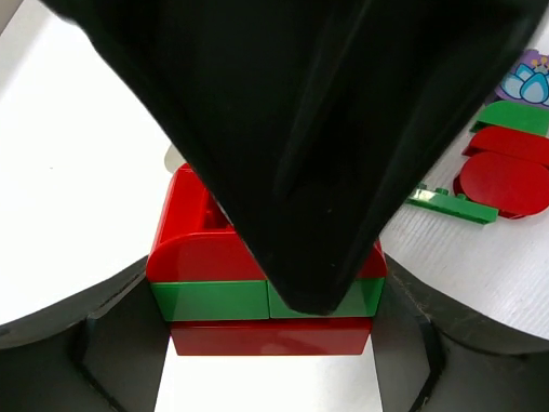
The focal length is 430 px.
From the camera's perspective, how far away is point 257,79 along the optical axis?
0.069 metres

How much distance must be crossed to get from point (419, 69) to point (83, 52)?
443mm

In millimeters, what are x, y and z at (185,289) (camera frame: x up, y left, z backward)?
(-22, 23, -111)

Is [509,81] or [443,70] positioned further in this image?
[509,81]

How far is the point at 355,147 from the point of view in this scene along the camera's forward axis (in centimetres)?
7.5

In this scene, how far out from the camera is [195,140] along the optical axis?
2.86 inches

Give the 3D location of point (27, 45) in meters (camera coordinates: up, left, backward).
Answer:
(0.168, 0.259, -0.450)

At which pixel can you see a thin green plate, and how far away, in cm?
(449, 203), 30.1 cm

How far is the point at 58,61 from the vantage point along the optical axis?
438 millimetres

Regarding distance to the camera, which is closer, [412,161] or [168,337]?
[412,161]

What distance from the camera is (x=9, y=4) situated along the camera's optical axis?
45.3 cm

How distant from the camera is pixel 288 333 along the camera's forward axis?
0.396 feet

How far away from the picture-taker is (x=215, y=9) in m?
0.062

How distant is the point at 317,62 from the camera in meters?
0.067

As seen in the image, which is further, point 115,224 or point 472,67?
point 115,224

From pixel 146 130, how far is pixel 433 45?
37.2 cm

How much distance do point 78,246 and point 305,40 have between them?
1.305 feet

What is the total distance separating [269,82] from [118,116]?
38.1 cm
